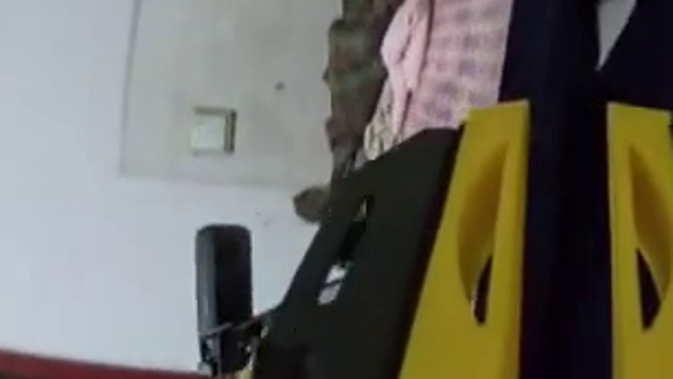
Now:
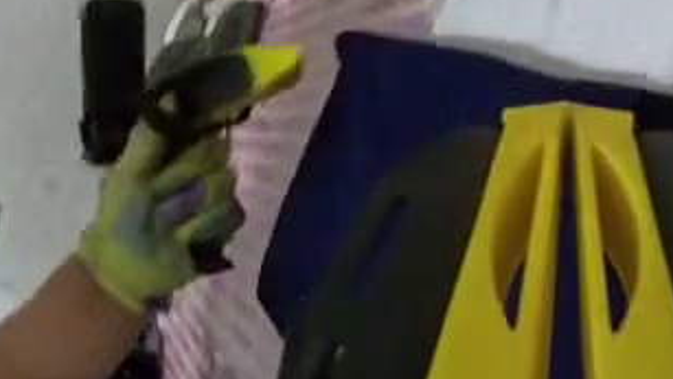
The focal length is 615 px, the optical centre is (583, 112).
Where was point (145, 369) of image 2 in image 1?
hidden
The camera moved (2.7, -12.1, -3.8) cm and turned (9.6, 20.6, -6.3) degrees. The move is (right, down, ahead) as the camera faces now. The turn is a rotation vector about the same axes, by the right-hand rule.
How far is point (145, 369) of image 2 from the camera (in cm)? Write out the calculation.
In image 1: hidden, so can't triangulate
Estimated depth: about 81.9 cm
